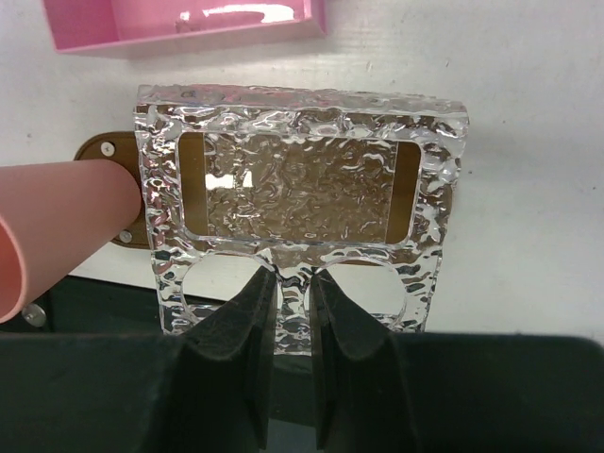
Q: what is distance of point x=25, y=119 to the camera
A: 33.6 cm or so.
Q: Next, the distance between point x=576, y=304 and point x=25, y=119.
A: I'd say 50.2 cm.
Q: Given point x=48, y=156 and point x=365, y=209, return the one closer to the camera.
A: Should be point x=365, y=209.
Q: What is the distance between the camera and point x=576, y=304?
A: 29.8 cm, roughly.
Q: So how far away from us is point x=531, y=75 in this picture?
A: Roughly 25.1 cm.
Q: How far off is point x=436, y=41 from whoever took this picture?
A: I'd say 25.5 cm.
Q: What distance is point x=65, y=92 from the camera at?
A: Its depth is about 31.9 cm.
